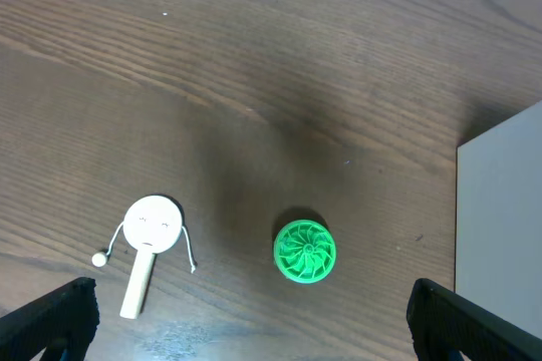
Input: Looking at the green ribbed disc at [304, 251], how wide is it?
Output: 50 millimeters
